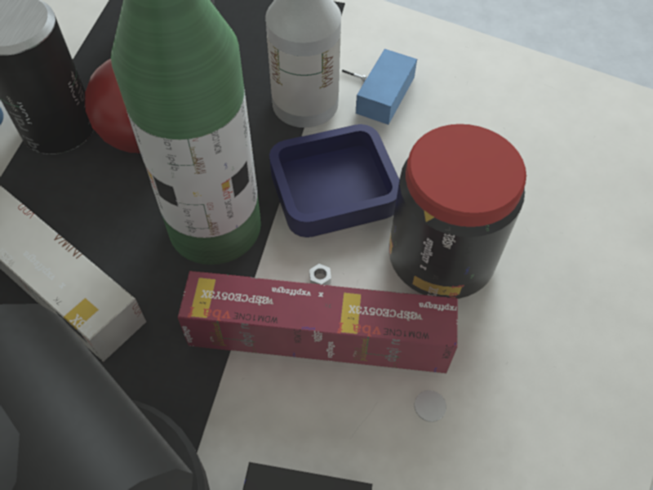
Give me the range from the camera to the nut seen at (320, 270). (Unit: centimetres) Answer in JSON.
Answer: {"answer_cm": 54.5}
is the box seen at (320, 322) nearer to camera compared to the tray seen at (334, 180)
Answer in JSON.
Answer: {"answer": true}
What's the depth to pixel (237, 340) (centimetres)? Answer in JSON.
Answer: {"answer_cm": 49.4}
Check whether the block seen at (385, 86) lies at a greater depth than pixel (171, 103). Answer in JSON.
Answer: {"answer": true}
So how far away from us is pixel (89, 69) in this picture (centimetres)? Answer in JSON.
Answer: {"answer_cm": 66.6}
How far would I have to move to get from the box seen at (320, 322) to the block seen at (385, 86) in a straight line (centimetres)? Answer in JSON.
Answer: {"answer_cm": 25.6}
